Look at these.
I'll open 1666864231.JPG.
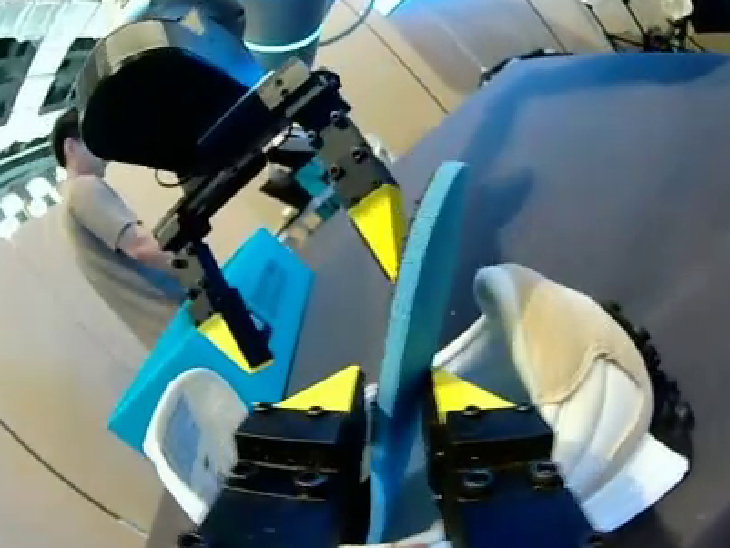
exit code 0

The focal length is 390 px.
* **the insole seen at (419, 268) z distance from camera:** 9.7 centimeters.
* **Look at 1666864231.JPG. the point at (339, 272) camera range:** 64.3 centimeters.
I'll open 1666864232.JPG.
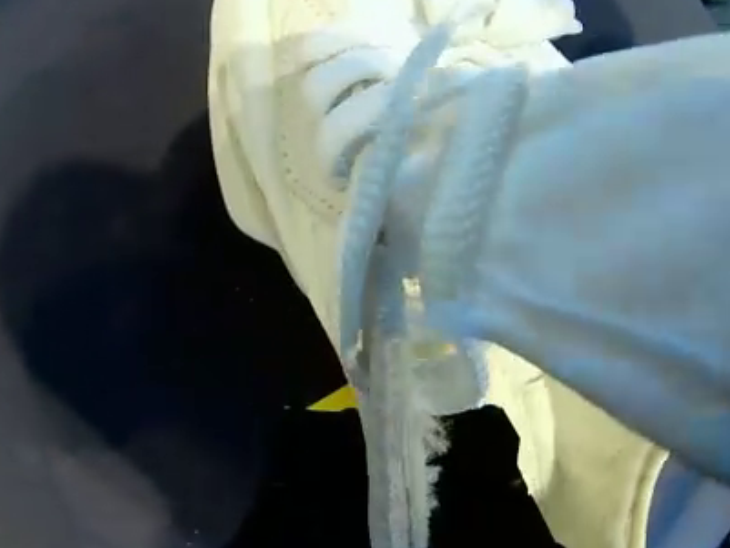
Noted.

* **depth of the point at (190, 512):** 14.3 centimeters.
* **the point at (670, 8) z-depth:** 18.5 centimeters.
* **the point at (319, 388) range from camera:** 15.0 centimeters.
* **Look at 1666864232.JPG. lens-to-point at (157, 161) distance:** 12.9 centimeters.
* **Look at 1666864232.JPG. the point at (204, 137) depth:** 13.2 centimeters.
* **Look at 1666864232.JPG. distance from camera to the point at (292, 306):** 14.6 centimeters.
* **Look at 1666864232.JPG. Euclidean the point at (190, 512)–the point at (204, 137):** 16.6 centimeters.
